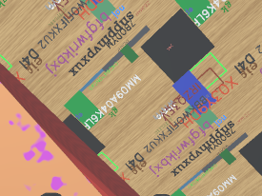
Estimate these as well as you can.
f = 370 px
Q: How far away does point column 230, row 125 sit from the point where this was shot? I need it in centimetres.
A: About 94.5 centimetres.
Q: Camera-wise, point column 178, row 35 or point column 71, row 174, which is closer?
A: It looks like point column 71, row 174 is nearer.
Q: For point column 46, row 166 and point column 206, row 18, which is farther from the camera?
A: It would be point column 206, row 18.
